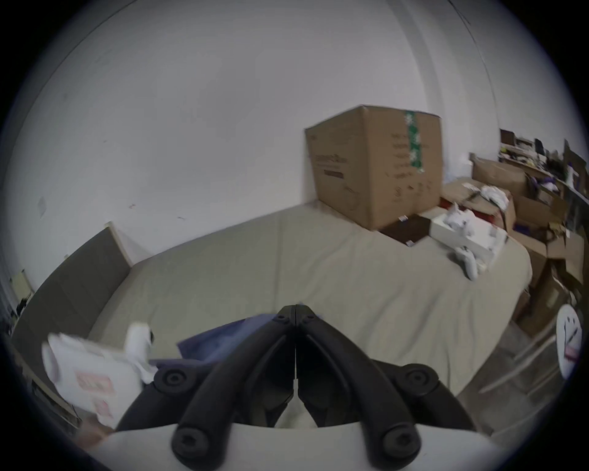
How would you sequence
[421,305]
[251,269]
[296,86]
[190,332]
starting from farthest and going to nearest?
[296,86] → [251,269] → [190,332] → [421,305]

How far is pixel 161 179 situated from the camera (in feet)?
2.782

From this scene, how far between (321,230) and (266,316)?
1.533 feet

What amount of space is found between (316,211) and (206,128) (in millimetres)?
829

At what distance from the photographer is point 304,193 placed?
115.9 centimetres

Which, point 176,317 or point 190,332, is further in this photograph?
point 176,317

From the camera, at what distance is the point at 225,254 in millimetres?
753

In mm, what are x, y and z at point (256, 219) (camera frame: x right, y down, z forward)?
(-242, -106, 1089)

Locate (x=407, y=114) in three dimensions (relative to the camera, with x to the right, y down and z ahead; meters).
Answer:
(0.461, -0.495, 0.498)

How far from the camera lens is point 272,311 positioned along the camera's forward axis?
0.419 meters

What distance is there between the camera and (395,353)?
24.7 cm

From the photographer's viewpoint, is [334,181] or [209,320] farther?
[334,181]

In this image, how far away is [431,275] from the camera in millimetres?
381

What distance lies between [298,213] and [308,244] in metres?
0.376

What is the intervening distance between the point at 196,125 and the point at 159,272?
85.8cm

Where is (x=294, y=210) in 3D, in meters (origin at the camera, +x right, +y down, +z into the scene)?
(0.004, -0.160, 1.080)

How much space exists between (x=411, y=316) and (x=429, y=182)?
681 mm

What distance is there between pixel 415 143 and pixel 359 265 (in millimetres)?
579

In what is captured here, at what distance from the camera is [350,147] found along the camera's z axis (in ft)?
2.043

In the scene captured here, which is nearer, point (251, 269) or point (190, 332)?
point (190, 332)

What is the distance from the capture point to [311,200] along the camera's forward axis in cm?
119.4

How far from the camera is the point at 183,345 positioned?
33.5cm

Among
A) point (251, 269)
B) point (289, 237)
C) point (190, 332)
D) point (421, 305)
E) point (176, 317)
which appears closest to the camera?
point (421, 305)
